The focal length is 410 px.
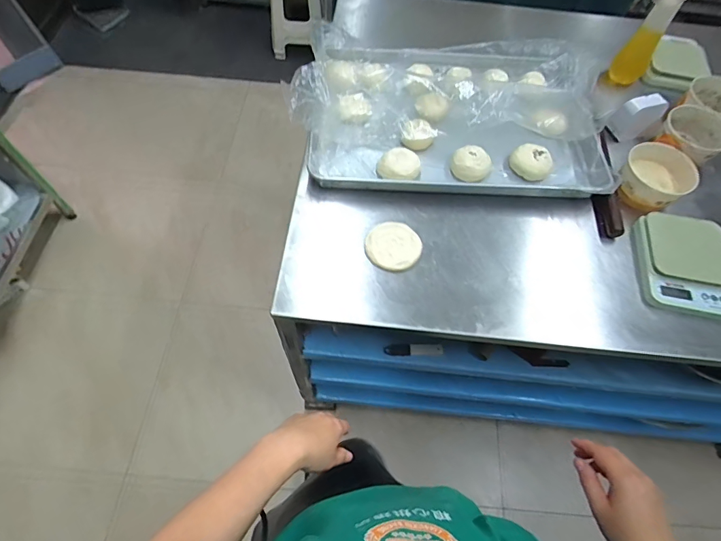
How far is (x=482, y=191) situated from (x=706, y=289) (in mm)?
414

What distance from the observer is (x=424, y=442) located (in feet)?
4.884

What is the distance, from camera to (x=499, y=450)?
4.660ft

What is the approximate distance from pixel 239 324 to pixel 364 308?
0.920m

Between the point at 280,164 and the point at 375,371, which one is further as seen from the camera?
the point at 280,164

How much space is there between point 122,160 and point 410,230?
1.918m

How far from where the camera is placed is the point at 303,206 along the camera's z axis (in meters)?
0.818

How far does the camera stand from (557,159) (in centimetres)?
92.5

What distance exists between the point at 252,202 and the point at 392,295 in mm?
1418

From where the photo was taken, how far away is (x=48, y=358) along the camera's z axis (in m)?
1.492

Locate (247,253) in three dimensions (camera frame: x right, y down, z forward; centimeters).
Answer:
(-48.9, -7.5, 179.2)

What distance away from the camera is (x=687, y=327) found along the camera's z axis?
2.294 feet

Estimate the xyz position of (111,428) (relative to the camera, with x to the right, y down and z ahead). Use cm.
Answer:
(-83.9, 53.4, 139.4)

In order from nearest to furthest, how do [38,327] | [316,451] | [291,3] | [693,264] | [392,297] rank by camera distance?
[316,451] < [392,297] < [693,264] < [38,327] < [291,3]

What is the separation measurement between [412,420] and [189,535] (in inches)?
48.25

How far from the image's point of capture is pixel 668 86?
1211 mm

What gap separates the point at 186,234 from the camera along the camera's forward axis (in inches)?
71.72

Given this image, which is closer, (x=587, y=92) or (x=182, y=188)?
(x=587, y=92)

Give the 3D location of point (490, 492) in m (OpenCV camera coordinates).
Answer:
(0.455, 0.776, 1.443)

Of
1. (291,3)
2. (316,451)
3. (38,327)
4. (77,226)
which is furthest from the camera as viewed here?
(291,3)

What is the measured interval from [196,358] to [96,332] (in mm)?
424

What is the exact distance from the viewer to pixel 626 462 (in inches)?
17.60
